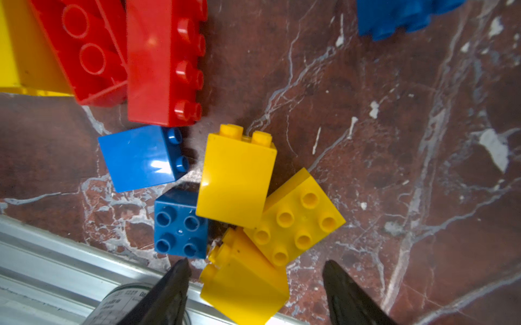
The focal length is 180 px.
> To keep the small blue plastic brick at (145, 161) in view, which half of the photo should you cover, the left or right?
Right
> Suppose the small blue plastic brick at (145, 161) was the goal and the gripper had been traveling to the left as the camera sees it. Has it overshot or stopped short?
Stopped short
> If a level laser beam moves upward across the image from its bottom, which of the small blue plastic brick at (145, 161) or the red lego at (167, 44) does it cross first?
The small blue plastic brick
